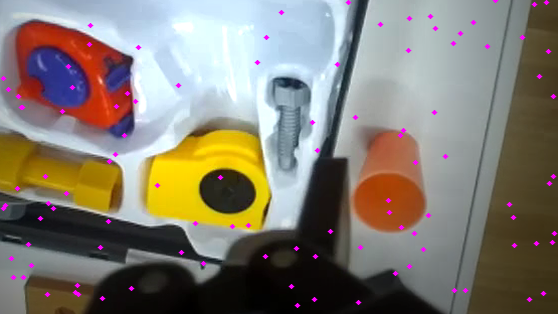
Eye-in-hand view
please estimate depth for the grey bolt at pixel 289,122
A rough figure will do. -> ~15 inches
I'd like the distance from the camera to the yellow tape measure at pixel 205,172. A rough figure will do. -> ~16 inches
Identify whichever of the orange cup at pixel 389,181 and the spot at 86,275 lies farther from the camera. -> the spot at 86,275
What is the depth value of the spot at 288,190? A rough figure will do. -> ~16 inches
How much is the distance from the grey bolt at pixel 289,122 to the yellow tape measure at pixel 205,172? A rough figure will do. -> ~2 inches
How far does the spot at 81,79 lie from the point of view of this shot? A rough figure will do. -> ~15 inches
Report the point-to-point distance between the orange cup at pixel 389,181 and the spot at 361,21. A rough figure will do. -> ~4 inches
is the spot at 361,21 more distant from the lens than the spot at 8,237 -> no
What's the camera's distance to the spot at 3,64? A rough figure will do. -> ~15 inches
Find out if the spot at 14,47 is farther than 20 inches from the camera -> no
